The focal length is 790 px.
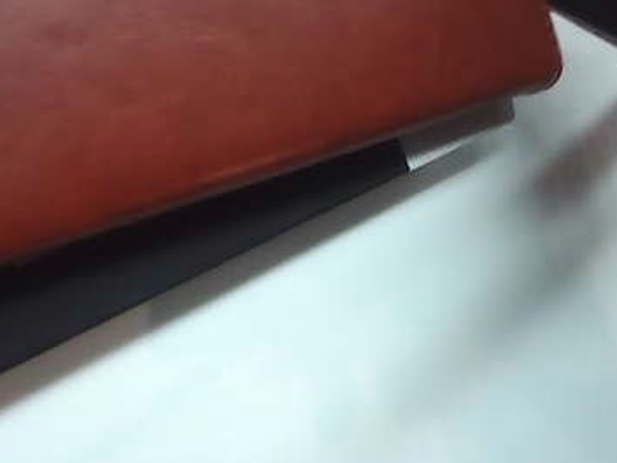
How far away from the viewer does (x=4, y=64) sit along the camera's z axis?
0.148m

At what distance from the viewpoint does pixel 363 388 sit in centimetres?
24.2

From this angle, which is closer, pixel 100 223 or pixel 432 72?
pixel 100 223

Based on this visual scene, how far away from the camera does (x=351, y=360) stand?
24.1 centimetres

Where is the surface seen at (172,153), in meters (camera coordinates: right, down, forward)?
(-0.028, -0.016, 0.165)

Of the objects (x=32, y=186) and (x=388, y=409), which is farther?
(x=388, y=409)

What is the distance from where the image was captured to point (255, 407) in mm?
222

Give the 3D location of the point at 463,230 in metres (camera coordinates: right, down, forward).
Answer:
(0.052, 0.000, 0.270)

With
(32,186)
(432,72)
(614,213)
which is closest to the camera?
(32,186)

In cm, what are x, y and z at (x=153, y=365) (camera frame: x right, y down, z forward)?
(-4.1, 3.5, 20.8)

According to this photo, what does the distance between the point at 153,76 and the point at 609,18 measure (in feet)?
0.440

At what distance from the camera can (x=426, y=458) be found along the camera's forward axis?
0.251 metres

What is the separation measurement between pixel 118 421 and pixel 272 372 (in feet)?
0.151

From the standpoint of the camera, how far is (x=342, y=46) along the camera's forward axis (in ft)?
0.624

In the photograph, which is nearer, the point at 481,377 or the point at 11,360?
the point at 11,360

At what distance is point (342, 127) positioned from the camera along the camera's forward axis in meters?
0.189

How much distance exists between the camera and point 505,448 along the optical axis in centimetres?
26.9

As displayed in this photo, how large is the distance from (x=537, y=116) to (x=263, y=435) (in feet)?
0.511

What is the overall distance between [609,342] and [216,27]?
0.666 ft

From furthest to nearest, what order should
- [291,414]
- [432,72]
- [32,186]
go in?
[291,414] > [432,72] > [32,186]

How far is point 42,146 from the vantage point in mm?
150

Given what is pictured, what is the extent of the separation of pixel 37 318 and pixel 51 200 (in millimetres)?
34

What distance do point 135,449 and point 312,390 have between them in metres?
0.055
